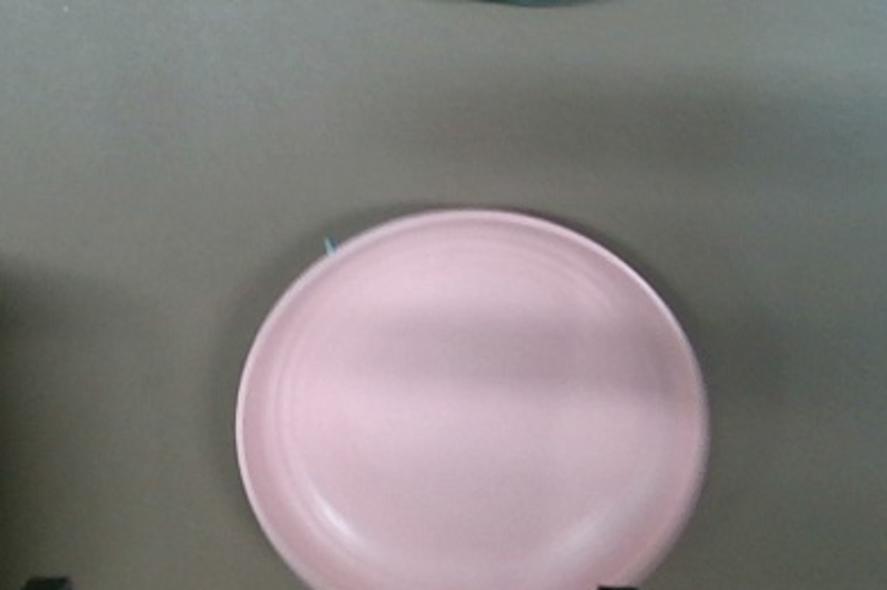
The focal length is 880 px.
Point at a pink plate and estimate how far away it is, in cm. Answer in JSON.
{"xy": [470, 402], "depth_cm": 39.4}
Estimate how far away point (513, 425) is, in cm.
39.7
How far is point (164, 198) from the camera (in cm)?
37.4
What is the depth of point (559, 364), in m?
0.39
